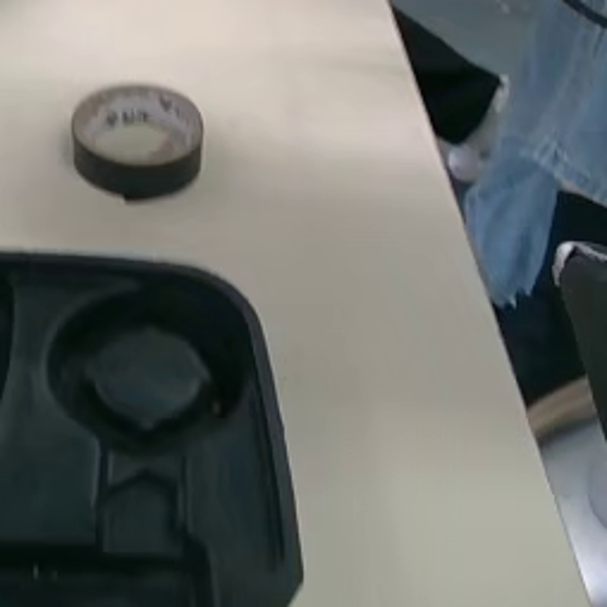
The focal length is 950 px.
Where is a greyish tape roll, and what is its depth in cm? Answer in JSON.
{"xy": [137, 132], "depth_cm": 35.8}
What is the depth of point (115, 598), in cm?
23.3
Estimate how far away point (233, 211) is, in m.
0.348
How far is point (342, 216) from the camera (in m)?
0.348
